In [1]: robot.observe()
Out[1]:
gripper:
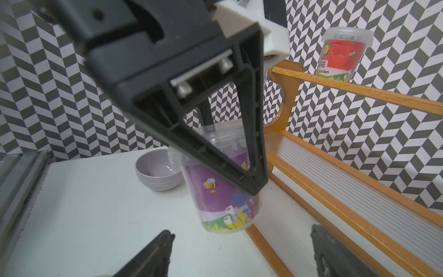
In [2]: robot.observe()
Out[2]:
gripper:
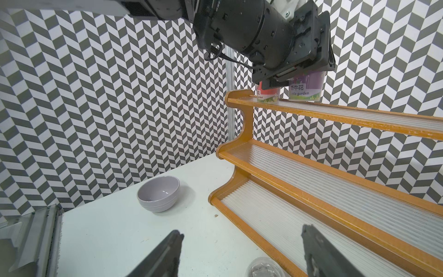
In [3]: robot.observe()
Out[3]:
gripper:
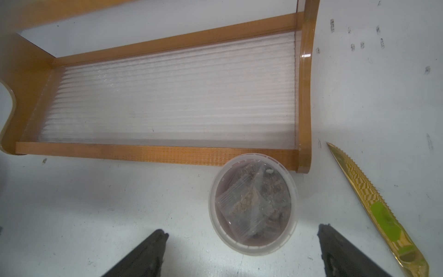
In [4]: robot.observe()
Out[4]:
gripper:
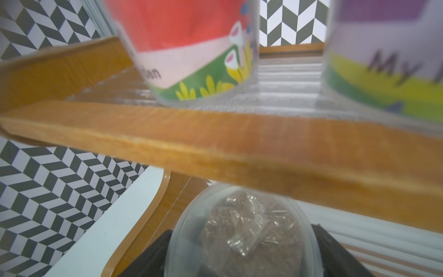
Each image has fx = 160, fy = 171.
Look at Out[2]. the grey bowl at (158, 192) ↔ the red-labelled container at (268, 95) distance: 0.438 metres
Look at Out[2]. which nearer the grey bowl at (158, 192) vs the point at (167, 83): the grey bowl at (158, 192)
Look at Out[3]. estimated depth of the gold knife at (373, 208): 0.153 metres
